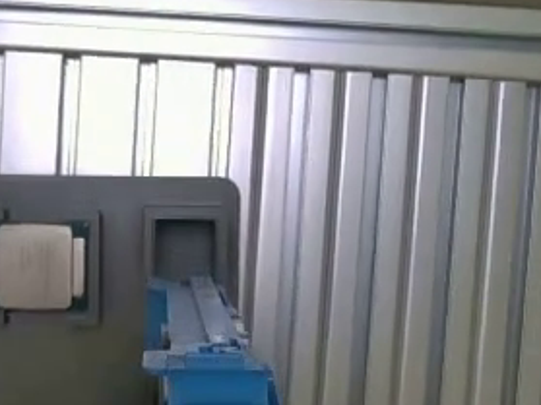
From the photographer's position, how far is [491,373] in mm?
415

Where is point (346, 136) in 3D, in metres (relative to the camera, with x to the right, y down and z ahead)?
(0.038, -0.034, 0.403)

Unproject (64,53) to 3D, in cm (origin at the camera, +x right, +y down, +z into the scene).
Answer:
(-10.5, -7.7, 38.2)

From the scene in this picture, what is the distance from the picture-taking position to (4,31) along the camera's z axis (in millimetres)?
374

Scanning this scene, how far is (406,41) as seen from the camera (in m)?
0.41

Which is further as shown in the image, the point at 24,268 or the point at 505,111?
the point at 505,111

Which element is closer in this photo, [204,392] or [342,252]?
[204,392]

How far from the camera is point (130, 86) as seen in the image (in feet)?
1.27

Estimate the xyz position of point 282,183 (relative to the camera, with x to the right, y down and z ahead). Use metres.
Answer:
(0.005, -0.010, 0.399)

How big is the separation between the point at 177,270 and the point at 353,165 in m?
0.11

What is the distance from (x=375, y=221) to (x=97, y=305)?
14.9cm

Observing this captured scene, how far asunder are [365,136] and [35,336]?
19.7 centimetres

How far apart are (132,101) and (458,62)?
0.552ft

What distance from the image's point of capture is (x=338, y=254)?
0.40 metres

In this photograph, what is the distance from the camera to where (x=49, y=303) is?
14.23 inches

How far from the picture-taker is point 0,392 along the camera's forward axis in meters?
0.37

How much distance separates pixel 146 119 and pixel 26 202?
0.244 ft

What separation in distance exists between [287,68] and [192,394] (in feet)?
0.95

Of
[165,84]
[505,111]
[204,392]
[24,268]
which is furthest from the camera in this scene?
[505,111]

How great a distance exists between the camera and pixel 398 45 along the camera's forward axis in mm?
406

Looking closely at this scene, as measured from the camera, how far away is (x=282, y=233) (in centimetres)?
39.9

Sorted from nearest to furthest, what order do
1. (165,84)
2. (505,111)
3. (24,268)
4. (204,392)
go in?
(204,392), (24,268), (165,84), (505,111)
